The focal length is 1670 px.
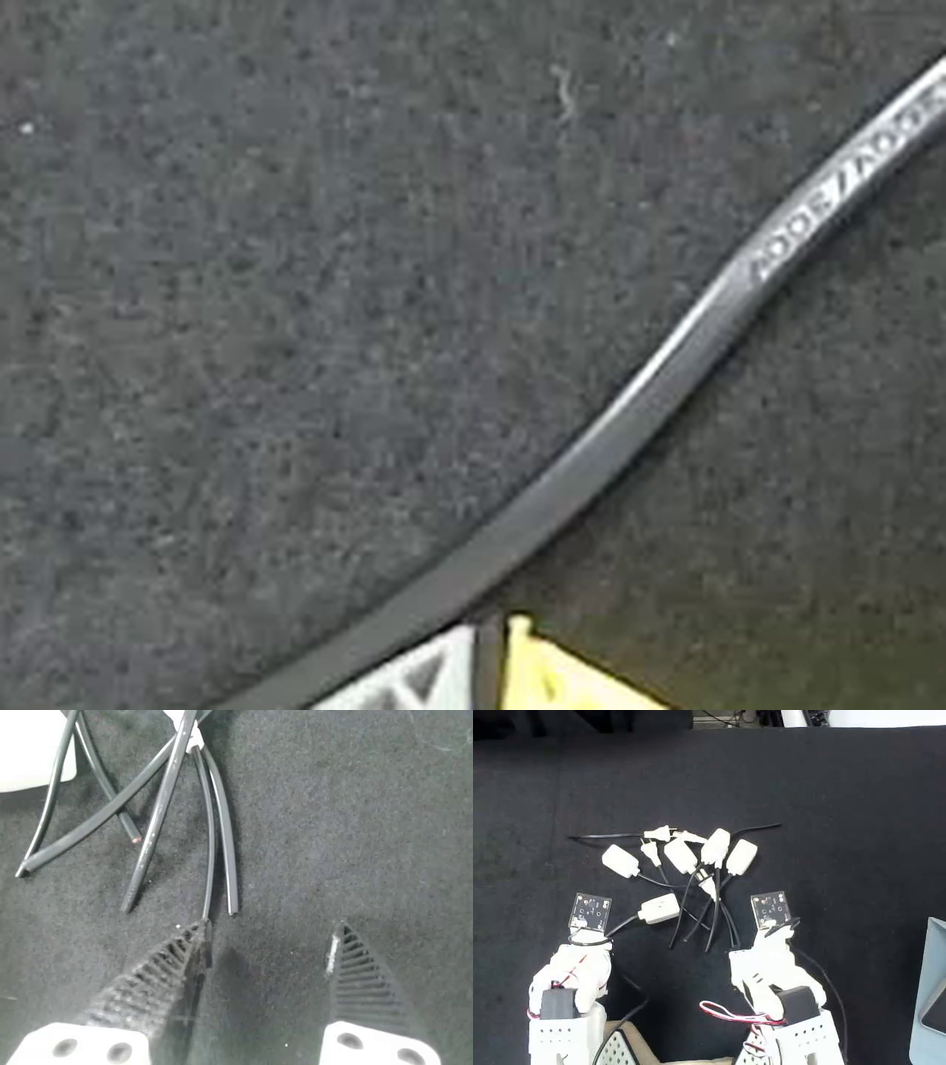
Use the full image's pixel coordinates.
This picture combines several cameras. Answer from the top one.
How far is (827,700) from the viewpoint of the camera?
0.13 meters

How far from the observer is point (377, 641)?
0.14 m

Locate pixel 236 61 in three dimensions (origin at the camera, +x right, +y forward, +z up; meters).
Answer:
(-0.020, 0.144, 0.025)

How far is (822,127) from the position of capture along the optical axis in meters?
0.14

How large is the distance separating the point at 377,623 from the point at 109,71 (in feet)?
0.17

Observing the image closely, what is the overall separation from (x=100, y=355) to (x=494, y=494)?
3.6 cm

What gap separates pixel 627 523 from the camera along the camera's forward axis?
134 mm

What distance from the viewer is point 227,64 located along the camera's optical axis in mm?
144

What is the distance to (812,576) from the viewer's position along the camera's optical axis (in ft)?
0.43

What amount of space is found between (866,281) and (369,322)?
4.1 cm

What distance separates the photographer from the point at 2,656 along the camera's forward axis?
0.464ft

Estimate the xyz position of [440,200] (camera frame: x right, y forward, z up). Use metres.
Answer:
(-0.003, 0.140, 0.013)

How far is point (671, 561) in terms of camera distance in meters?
0.13

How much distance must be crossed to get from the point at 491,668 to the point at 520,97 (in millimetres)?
47

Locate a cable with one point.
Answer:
(822, 200)
